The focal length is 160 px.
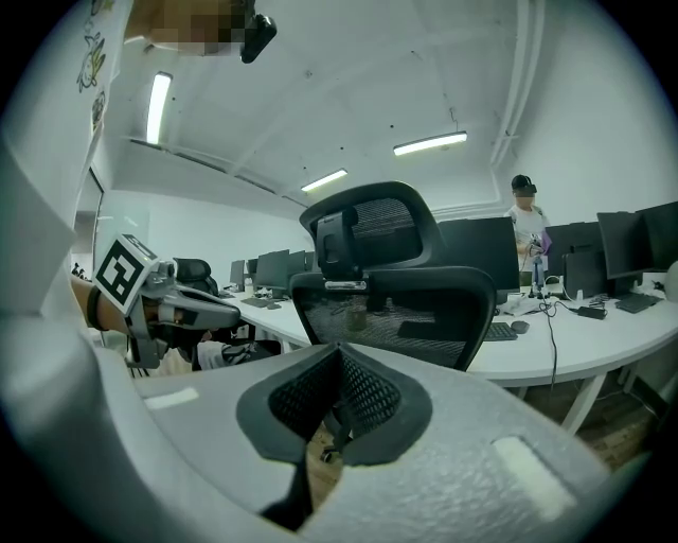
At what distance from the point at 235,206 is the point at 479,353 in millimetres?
3983

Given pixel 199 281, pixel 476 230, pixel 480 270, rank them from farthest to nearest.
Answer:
pixel 199 281, pixel 476 230, pixel 480 270

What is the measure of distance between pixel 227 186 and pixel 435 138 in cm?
387.4

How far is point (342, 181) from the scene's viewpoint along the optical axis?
3802mm

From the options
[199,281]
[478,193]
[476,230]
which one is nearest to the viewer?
[476,230]

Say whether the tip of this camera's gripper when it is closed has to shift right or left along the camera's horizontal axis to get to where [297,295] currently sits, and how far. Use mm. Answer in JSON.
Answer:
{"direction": "left", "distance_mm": 119}

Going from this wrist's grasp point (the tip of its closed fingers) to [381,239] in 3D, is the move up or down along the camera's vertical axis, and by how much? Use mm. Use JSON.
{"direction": "up", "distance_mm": 105}

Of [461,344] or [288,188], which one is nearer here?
[461,344]

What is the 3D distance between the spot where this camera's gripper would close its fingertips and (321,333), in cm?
41.0

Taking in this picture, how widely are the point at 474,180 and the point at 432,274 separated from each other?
3452 mm

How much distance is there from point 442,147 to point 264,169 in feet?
11.74

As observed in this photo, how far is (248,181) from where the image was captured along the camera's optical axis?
3.22 metres

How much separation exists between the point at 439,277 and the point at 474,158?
3604 millimetres

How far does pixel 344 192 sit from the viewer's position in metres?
0.27

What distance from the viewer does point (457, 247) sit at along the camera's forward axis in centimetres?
57.6

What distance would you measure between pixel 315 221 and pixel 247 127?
9.746ft

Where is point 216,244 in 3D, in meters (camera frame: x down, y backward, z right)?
(-0.411, -2.548, -2.301)

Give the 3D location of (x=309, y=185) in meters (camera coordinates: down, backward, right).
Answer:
(-1.694, -3.096, -0.625)

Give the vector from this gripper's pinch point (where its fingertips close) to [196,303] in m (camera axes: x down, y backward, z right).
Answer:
(-0.011, -0.037, -0.155)

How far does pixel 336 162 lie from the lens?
3.08 m

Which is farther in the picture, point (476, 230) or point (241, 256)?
point (241, 256)

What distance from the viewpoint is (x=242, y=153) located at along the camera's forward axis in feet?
7.90

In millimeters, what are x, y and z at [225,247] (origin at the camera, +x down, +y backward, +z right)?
(-363, -2693, -2211)

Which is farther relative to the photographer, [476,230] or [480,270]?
[476,230]

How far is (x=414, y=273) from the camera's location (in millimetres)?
248

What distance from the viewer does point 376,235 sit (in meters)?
0.30

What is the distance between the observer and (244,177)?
123.59 inches
